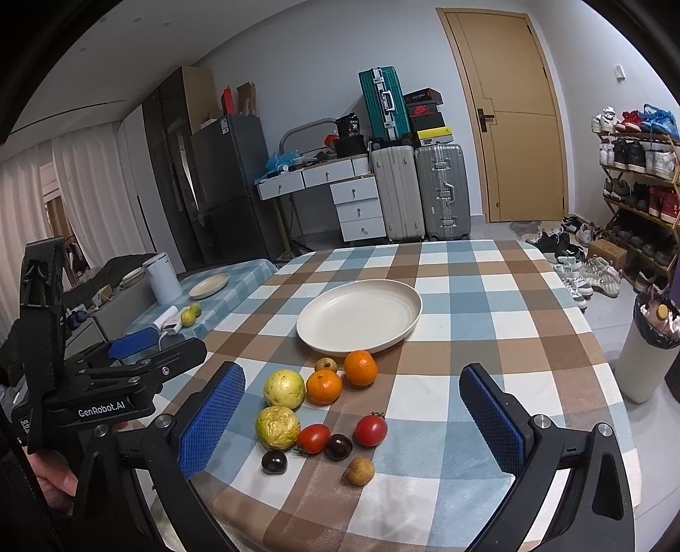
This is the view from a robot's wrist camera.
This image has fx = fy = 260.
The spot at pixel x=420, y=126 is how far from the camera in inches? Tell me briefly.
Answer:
The distance between the lens and the spot at pixel x=420, y=126 is 64.0 inches.
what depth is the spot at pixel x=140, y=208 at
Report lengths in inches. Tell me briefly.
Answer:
In this image, the depth of the spot at pixel x=140, y=208 is roughly 95.8 inches.
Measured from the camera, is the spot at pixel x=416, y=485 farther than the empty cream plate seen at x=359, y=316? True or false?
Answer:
false
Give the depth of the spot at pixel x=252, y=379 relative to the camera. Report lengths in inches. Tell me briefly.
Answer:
In camera coordinates, the spot at pixel x=252, y=379 has a depth of 13.7 inches.
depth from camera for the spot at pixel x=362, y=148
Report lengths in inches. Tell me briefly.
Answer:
In camera coordinates, the spot at pixel x=362, y=148 has a depth of 70.0 inches.
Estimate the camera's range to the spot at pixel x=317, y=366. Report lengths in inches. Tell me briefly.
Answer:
In this image, the depth of the spot at pixel x=317, y=366 is roughly 12.5 inches.
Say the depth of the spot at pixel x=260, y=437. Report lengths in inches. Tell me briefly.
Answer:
The distance from the camera to the spot at pixel x=260, y=437 is 8.6 inches.
